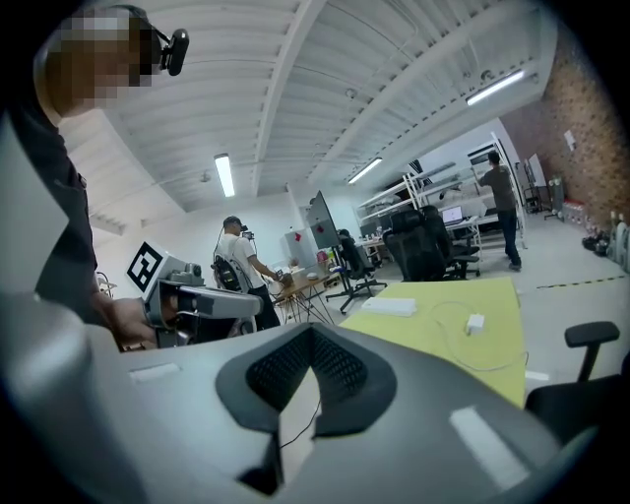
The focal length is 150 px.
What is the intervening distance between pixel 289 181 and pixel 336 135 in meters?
1.769

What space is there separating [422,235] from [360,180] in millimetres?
4037

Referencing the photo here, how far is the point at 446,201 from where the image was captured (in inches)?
125.04

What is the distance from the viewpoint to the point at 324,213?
5.959 ft

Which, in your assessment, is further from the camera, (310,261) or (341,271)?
(310,261)

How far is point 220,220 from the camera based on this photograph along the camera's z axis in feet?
9.965

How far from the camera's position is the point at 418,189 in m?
3.041

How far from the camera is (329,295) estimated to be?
2.746 m

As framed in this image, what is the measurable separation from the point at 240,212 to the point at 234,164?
119.7cm

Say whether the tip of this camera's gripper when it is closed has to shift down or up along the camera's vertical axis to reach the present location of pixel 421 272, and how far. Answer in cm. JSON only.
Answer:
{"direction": "down", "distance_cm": 13.6}

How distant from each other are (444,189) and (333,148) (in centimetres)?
251.0

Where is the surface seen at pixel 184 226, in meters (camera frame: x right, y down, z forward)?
(-2.890, -0.524, 2.679)

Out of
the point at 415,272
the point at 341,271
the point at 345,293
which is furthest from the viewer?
the point at 345,293

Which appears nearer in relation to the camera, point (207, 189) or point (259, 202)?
point (207, 189)

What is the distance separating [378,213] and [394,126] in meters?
2.157

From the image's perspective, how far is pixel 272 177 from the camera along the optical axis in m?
3.239

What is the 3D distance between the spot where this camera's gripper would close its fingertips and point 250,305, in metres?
0.107

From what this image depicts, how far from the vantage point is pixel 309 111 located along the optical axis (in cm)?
165.9

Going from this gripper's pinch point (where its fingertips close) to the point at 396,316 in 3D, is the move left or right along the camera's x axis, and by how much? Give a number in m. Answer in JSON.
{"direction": "right", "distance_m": 0.307}

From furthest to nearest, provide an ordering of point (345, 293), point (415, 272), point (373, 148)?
1. point (373, 148)
2. point (345, 293)
3. point (415, 272)

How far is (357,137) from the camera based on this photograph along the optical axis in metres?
2.535

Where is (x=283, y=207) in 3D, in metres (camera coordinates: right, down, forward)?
(-0.771, -1.104, 3.676)

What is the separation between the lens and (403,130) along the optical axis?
2.443m

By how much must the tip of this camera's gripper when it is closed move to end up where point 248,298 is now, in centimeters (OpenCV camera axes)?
(-7.9, 1.1, 7.5)

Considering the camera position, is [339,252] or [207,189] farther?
[207,189]

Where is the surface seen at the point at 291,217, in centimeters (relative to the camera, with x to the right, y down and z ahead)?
(-56.9, -85.2, 371.9)

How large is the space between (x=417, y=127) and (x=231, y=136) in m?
3.600
